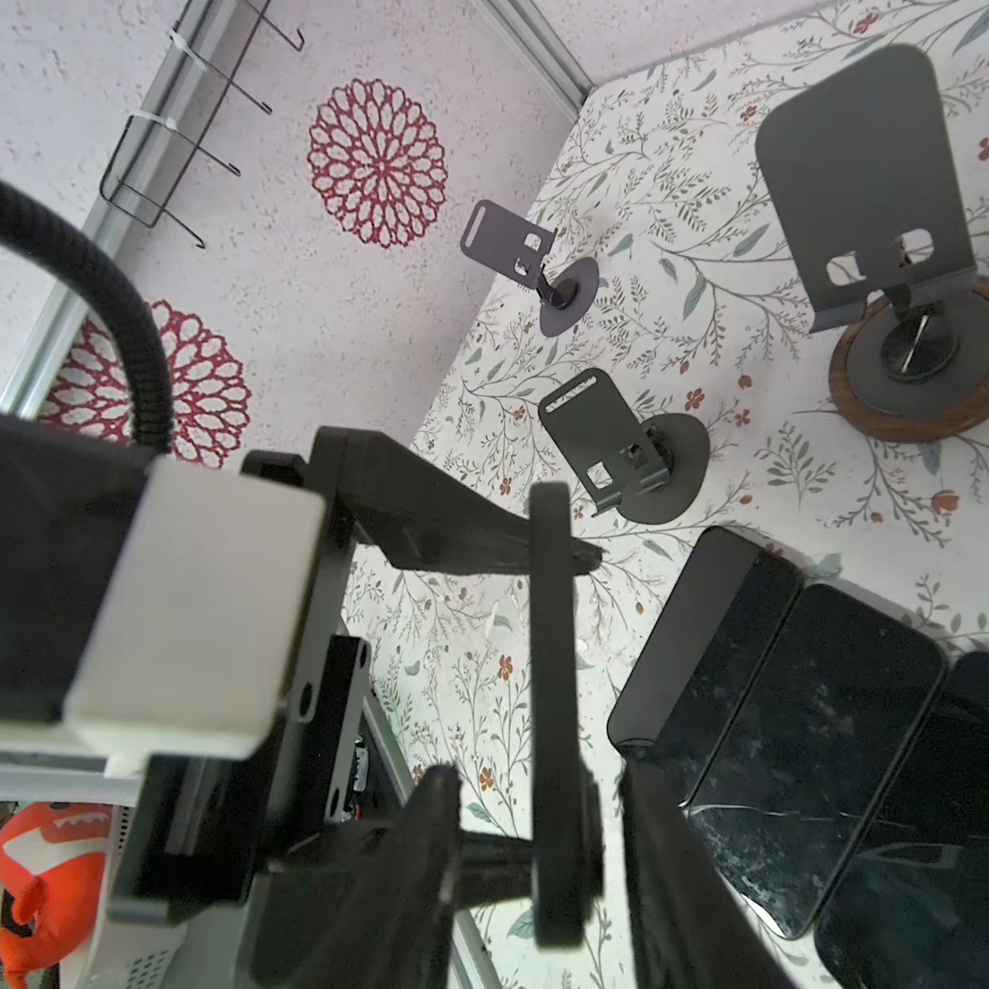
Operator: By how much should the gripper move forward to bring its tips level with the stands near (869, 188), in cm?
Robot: 20.4 cm.
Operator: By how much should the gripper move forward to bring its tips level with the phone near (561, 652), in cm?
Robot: 1.1 cm.
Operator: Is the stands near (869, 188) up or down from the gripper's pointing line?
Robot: Up.
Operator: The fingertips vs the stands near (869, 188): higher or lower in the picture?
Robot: Lower.
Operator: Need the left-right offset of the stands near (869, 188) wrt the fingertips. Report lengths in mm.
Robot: Right by 145 mm.
